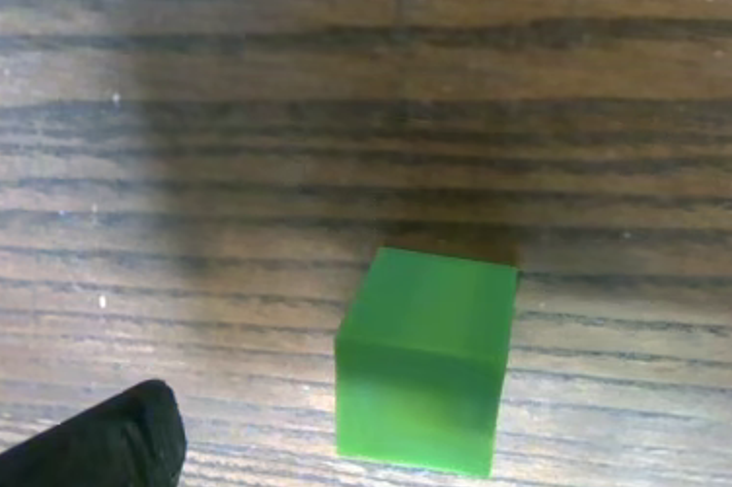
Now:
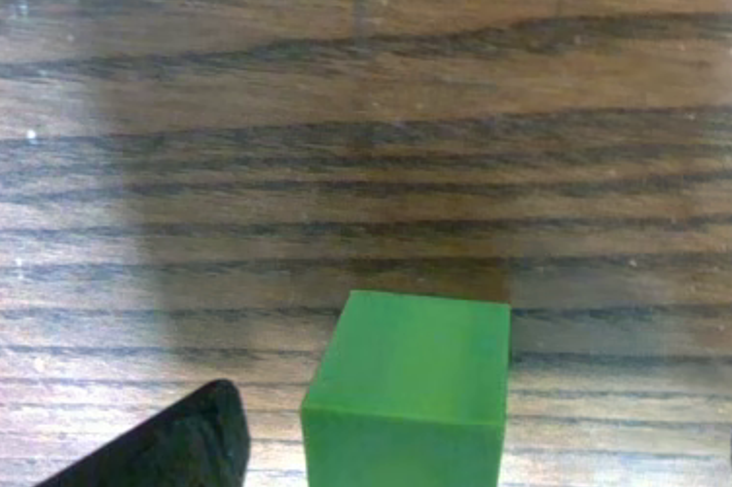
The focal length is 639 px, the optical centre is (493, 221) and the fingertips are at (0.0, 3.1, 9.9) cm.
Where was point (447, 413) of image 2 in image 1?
[458, 349]
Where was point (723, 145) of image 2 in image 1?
[708, 134]
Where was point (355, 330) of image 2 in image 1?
[380, 283]
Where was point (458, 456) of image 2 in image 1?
[465, 387]
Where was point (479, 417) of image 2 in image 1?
[484, 353]
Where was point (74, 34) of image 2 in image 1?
[161, 14]
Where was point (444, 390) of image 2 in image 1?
[456, 336]
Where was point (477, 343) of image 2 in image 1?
[486, 298]
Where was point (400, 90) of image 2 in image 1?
[431, 74]
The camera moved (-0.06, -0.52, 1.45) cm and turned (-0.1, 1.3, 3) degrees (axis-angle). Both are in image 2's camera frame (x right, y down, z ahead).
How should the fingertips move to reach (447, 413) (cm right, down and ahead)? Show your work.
In image 1: (458, 349)
Lens distortion: small
With the camera's turn undone = (458, 349) rotated by (0.1, -1.3, -3) degrees = (450, 350)
Parallax in y = 350 - 413 = -63 px
Pixels from centre = 350 - 221 = 129 px
Depth = (focal length · move down - pixels from centre · move ahead) / parallax = (639 · (-0.52) - 129 · 1.45) / (-63) = (-332.28 - 187.05) / (-63) = -519.33 / (-63) = 8.2 cm
Right of the camera = (x - centre x) · depth / focal length = (447 - 493) · 8.2 / 639 = -0.6 cm
Down from the camera = (y - centre y) · depth / focal length = (413 - 221) · 8.2 / 639 = 2.5 cm
Offset = (right, down, depth) - fingertips = (-0.6, 2.5, 8.2) - (0.0, 3.1, 9.9) = (-0.6, -0.6, -1.7) cm
If I closed now, would that point be between the fingertips? maybe
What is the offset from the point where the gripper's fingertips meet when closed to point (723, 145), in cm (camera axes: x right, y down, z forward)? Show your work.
In image 1: (708, 134)
Lens distortion: small
With the camera's turn undone = (708, 134) rotated by (0.1, -1.3, -3) degrees = (687, 123)
Parallax in x = 687 - 723 = -36 px
Pixels from centre = 687 - 493 = 194 px
Depth = (focal length · move right - pixels from centre · move ahead) / parallax = (639 · (-0.06) - 194 · 1.45) / (-36) = (-38.34 - 281.3) / (-36) = -319.64 / (-36) = 8.9 cm
Right of the camera = (x - centre x) · depth / focal length = (723 - 493) · 8.9 / 639 = 3.2 cm
Down from the camera = (y - centre y) · depth / focal length = (145 - 221) · 8.9 / 639 = -1.1 cm
Offset = (right, down, depth) - fingertips = (3.2, -1.1, 8.9) - (0.0, 3.1, 9.9) = (3.2, -4.2, -1.0) cm
If I closed now, would that point be between the fingertips? no
